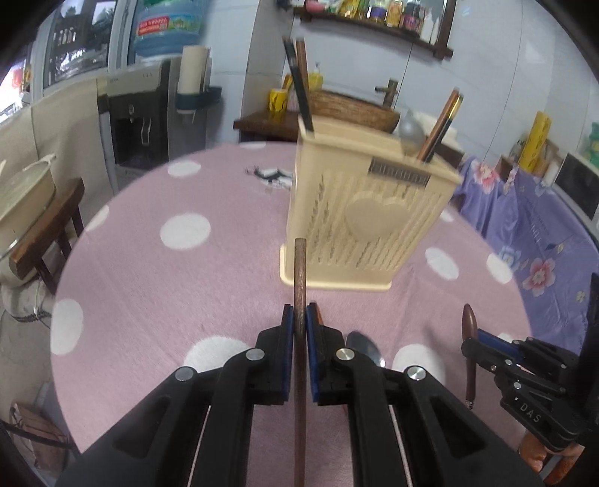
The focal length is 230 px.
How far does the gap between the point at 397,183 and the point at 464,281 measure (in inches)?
10.01

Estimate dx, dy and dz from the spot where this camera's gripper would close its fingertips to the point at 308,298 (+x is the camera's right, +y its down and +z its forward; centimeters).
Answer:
(0.9, 1.2, 10.2)

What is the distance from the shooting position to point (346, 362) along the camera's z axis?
7.3 centimetres

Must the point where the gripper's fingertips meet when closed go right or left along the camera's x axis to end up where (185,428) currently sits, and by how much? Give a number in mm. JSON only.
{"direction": "left", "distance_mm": 33}

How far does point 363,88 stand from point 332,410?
1.217 meters

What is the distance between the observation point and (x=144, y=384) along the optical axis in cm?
13.4

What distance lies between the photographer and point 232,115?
2.498 feet

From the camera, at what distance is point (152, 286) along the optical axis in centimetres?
20.3

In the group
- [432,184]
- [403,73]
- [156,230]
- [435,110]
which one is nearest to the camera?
[432,184]

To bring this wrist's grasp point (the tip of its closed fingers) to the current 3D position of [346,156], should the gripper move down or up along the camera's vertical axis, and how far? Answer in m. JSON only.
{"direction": "up", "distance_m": 0.098}

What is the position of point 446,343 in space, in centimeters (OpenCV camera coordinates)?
(17.0, 10.6, 21.3)

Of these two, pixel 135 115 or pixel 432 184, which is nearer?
pixel 432 184

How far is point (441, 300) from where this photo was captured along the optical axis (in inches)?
10.25

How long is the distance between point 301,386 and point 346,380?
0.063m

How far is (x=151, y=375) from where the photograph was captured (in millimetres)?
141

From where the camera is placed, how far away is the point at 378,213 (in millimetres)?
175

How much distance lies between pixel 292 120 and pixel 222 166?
1.736 ft

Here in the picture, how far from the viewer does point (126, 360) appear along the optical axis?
142 millimetres

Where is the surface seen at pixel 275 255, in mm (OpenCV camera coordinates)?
(-29, 4, 268)

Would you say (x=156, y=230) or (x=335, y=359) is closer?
(x=335, y=359)

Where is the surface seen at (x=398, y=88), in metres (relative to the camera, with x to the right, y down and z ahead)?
(0.482, -0.800, 0.833)

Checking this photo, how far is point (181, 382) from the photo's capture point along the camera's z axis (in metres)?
0.060

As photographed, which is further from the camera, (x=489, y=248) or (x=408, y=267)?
(x=489, y=248)

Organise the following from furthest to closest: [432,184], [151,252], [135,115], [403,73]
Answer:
1. [403,73]
2. [135,115]
3. [151,252]
4. [432,184]

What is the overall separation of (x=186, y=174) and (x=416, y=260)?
1.381 feet

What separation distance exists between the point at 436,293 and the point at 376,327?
0.118 metres

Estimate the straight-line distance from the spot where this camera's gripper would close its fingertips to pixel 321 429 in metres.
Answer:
0.106
